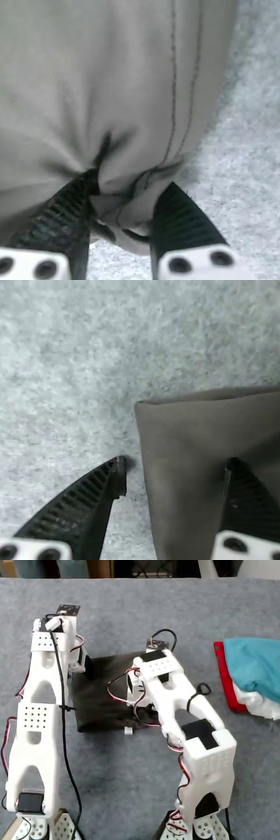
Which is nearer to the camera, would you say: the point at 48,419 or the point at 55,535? The point at 55,535.
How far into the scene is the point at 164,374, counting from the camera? 103 millimetres.
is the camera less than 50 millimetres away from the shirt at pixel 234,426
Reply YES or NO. NO.
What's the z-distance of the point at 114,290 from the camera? 91 millimetres.
